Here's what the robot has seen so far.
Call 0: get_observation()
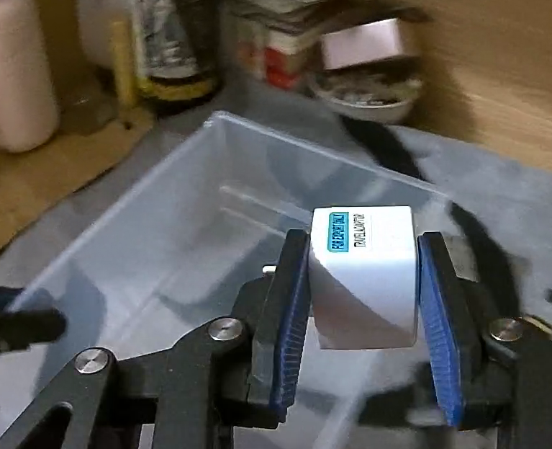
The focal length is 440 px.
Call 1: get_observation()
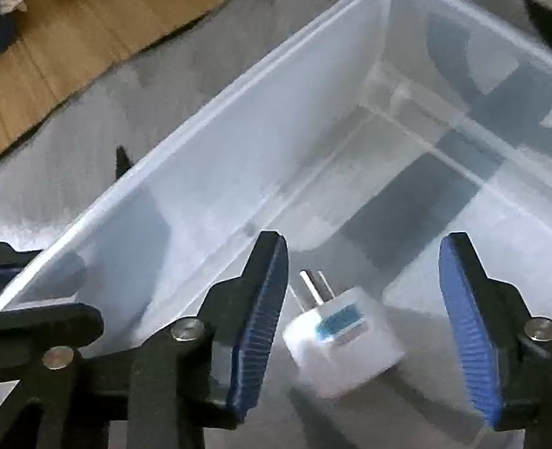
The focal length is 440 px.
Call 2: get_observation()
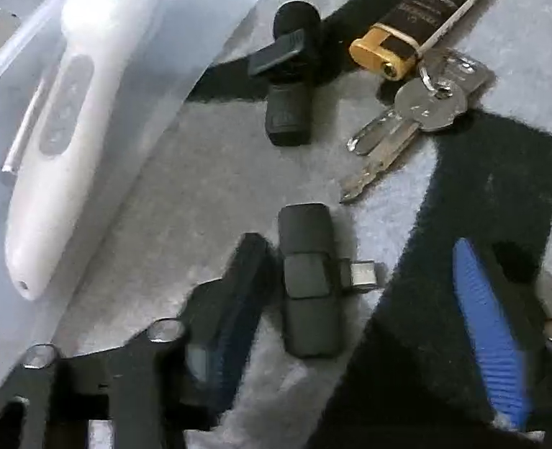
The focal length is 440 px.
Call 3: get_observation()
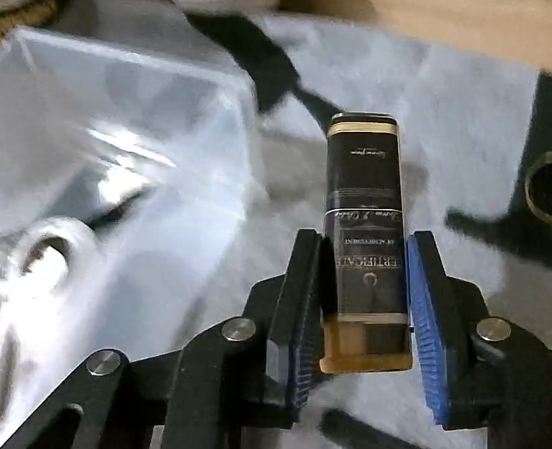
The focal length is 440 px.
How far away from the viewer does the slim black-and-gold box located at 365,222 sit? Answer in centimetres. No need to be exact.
12
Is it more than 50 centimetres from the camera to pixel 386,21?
no
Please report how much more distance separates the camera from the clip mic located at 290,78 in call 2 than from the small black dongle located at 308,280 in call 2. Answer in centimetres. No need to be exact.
3
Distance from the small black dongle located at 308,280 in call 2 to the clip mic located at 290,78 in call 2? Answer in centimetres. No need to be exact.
7
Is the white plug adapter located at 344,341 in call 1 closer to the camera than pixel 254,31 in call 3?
yes
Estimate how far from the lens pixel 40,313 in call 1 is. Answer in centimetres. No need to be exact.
11
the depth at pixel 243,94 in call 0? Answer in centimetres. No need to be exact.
41
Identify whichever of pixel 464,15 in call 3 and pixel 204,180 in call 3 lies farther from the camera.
pixel 464,15 in call 3
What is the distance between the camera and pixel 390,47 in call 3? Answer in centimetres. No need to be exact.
28
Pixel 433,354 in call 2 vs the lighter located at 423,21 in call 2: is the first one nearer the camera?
yes
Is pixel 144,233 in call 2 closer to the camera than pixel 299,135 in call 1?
yes
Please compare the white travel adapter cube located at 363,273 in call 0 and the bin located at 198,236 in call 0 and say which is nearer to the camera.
white travel adapter cube
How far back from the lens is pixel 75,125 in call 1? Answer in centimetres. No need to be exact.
23
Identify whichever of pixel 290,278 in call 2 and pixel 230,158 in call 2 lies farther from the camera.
pixel 230,158 in call 2
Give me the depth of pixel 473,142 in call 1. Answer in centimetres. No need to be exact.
20
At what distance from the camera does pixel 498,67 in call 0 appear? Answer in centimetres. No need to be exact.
37
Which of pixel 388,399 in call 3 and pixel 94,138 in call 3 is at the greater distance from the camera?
pixel 94,138 in call 3
